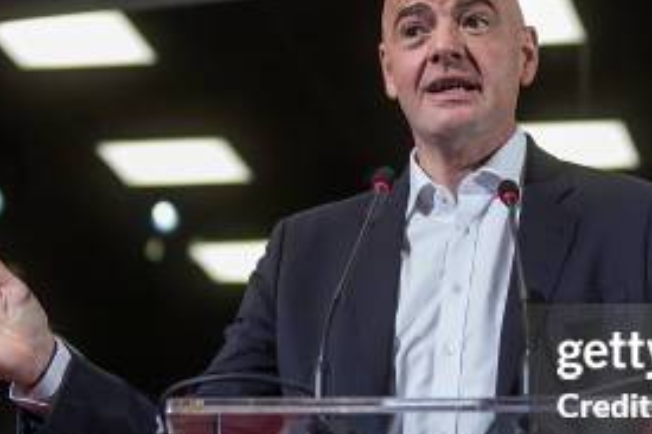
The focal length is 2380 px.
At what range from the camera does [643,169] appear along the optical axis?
5503 mm

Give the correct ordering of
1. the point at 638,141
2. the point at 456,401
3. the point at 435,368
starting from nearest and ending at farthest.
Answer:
the point at 456,401, the point at 435,368, the point at 638,141

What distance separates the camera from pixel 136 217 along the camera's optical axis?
5684 mm

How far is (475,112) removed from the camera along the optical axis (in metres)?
3.27

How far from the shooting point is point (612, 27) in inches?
223

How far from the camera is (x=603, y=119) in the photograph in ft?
18.2

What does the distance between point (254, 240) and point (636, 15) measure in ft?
3.48

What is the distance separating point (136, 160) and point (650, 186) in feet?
8.65

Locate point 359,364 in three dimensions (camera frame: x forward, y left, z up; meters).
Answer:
(3.08, -0.04, -0.19)

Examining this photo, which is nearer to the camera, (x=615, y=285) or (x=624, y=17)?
(x=615, y=285)

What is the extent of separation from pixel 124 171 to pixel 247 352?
253 centimetres

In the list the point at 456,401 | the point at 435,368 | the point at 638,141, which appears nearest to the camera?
the point at 456,401

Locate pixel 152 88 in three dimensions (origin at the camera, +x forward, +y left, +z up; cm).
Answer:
(581, 42, 31)

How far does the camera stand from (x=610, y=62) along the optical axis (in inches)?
221

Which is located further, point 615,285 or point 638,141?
point 638,141

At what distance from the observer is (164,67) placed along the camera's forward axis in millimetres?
5834

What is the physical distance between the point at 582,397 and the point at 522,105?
9.49 feet

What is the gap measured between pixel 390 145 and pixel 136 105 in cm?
65

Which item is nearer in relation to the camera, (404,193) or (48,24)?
(404,193)

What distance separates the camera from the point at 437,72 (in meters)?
3.29

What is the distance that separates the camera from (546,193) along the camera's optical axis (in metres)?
3.23

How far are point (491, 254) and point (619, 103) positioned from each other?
248cm

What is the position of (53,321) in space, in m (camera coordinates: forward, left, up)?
(5.62, 0.64, -0.25)
